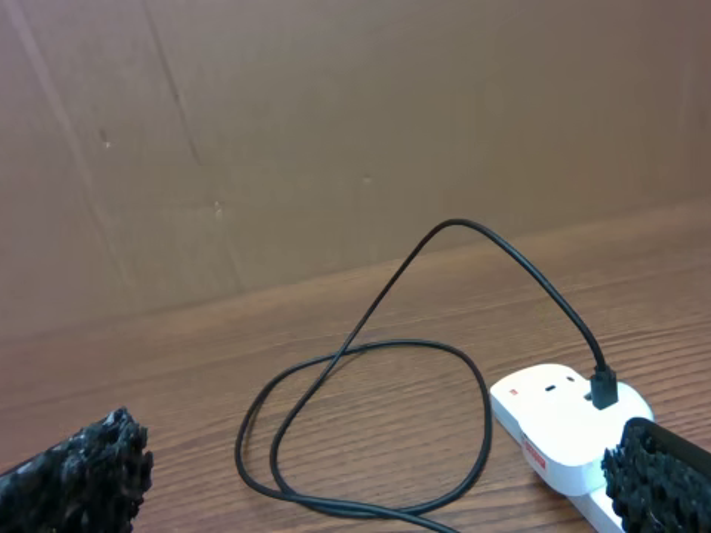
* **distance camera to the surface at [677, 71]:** 54.8 cm.
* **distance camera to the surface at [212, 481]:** 35.9 cm.
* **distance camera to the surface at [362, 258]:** 63.9 cm.
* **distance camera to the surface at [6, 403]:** 53.8 cm.
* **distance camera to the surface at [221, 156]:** 59.1 cm.
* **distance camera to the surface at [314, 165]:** 59.4 cm.
